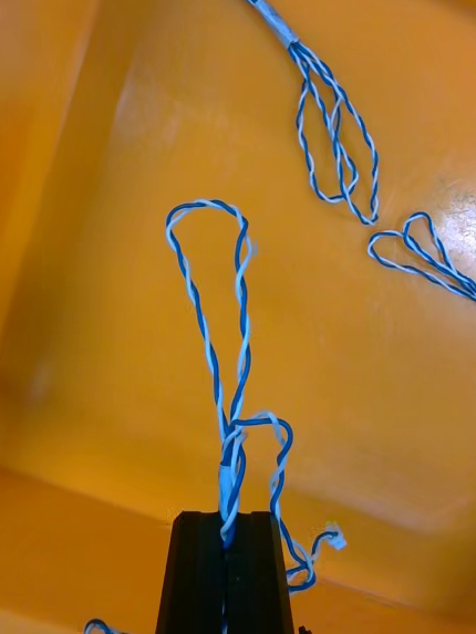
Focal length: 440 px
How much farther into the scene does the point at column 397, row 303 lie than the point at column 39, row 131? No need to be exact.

3 centimetres

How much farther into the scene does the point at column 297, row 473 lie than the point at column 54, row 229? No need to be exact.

3 centimetres

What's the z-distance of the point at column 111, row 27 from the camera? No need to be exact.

17 centimetres

